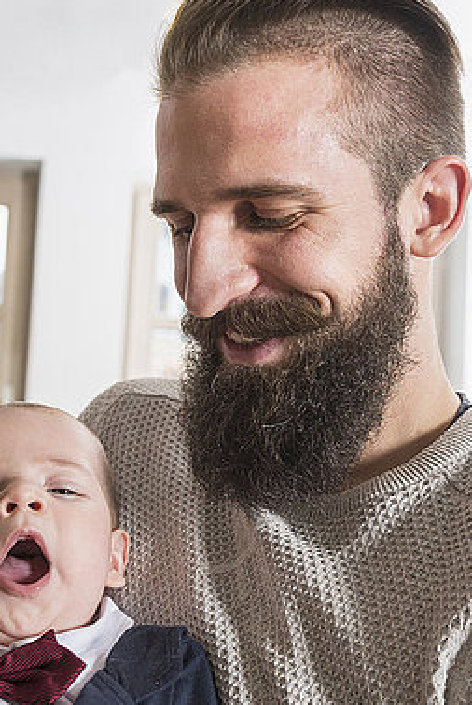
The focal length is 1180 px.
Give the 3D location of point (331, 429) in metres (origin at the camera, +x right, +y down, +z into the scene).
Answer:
(0.10, 0.08, 1.23)

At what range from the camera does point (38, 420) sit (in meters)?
1.32

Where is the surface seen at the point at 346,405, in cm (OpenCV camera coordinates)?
(11, 6, 123)

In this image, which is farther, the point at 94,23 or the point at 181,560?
the point at 94,23

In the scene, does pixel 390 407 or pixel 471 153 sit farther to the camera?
pixel 471 153

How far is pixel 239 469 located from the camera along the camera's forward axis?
126 centimetres

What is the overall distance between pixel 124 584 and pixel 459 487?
1.37 ft

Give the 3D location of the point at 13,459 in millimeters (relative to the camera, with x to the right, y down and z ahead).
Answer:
(-241, 116, 1269)

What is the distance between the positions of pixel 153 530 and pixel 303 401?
0.83 ft

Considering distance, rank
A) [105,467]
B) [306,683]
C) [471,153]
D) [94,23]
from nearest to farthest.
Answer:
[306,683] < [105,467] < [94,23] < [471,153]

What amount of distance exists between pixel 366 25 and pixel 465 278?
13.8 ft

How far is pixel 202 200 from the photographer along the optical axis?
1.19 metres

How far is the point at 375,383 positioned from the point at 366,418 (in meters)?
0.04

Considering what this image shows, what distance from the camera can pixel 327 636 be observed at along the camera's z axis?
3.75 ft

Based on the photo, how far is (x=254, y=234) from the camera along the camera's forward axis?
3.91 ft

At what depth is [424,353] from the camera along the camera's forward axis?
1.32 meters

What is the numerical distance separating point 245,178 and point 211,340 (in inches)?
7.3

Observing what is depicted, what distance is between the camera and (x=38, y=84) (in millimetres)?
5153

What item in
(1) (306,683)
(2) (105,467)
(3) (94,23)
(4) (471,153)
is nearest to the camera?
(1) (306,683)

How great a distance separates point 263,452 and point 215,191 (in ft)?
0.92

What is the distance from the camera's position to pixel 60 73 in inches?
199

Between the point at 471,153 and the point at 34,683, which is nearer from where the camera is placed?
the point at 34,683

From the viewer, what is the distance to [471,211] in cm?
539
